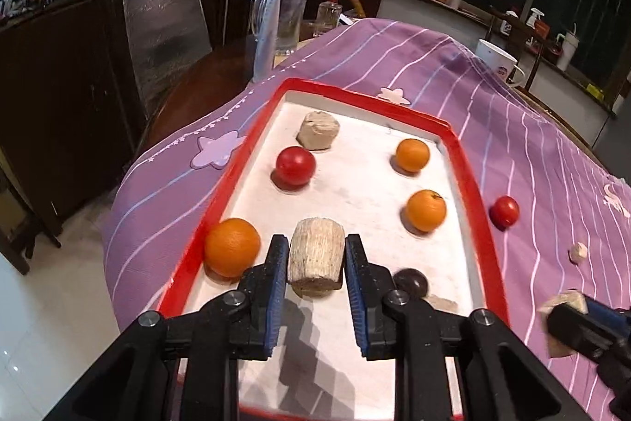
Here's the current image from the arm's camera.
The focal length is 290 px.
Is the red tomato located at <295, 162> or is the red-rimmed white tray the farther one from the camera?

I think the red tomato.

Can you tell how far the pale chunk located at <316, 248> is from the camera?

4 inches, roughly.

Would the red tomato located at <295, 162> make it through a 2 inches-wide passage?

yep

Can you tell how far the white mug located at <501, 62> is from the camera?

About 19 inches from the camera.

